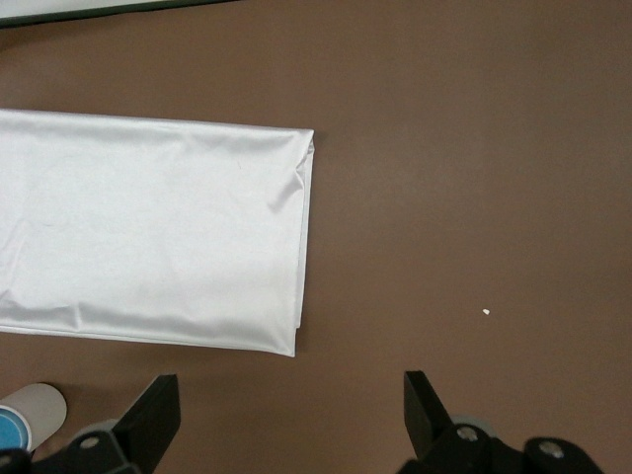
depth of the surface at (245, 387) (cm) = 61.1
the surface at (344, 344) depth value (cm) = 60.6
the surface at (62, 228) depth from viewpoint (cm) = 60.0
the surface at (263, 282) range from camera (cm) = 59.6
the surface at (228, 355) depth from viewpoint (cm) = 60.8
